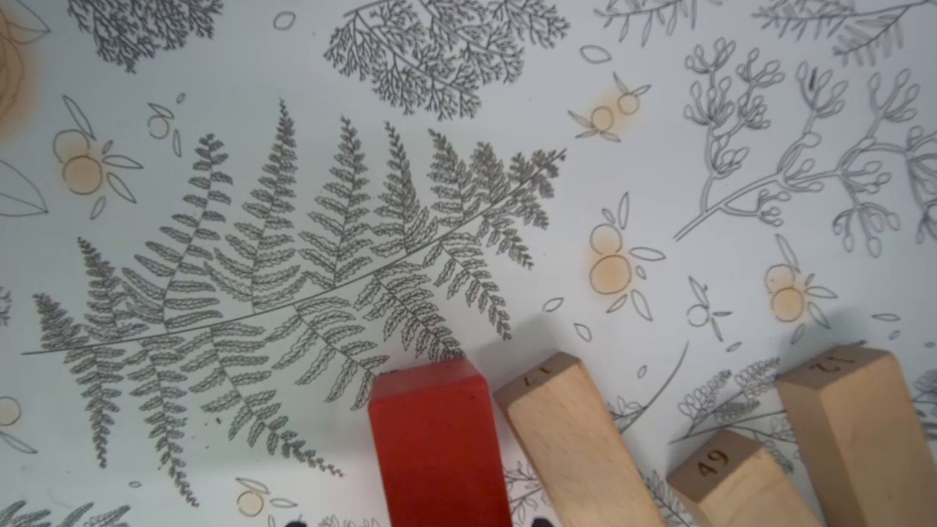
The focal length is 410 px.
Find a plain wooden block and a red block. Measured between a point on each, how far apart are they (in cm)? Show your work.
Plain wooden block: at (737, 494), depth ≈ 11.5 cm
Red block: at (431, 415), depth ≈ 9.5 cm
Gap in the image plane ≈ 9.1 cm
Depth gap = 11.5 - 9.5 = 2.0 cm
Total distance = √(gap in the image plane² + depth gap²) = √(9.1² + 2.0²) = 9.3 cm
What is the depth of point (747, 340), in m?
0.13
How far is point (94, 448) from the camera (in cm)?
11.8
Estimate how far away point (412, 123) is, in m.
0.12
